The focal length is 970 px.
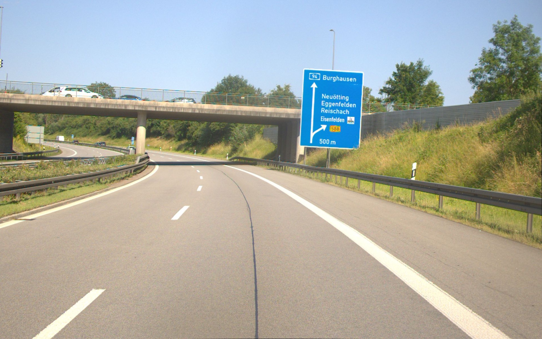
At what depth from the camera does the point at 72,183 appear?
3556 centimetres

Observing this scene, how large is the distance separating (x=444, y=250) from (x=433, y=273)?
281cm

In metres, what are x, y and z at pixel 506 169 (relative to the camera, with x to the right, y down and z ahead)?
(8.60, 0.10, 35.10)

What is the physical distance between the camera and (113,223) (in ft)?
69.7

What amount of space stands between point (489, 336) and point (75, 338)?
346 cm

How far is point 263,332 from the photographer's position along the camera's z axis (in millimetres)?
8356

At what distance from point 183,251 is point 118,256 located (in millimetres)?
1153

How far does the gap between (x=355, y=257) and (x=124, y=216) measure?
1037 centimetres

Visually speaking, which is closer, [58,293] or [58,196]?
[58,293]

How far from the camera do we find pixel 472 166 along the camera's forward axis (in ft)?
131

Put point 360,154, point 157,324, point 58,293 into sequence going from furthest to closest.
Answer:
point 360,154, point 58,293, point 157,324

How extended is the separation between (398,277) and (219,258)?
3153mm

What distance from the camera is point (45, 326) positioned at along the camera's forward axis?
8663 mm

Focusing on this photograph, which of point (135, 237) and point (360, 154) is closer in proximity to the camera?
point (135, 237)

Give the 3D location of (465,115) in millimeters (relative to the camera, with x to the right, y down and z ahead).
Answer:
(12299, -3106, 60536)

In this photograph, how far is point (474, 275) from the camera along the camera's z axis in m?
12.2

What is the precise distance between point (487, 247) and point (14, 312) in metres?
8.64

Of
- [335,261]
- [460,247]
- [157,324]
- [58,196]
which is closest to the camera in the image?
[157,324]

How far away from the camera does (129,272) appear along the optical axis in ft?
41.0

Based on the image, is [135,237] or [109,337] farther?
[135,237]

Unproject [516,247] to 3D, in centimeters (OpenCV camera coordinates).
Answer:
(398, 130, 1558)

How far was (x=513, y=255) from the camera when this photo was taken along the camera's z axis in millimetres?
14435

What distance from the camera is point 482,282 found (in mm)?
11404
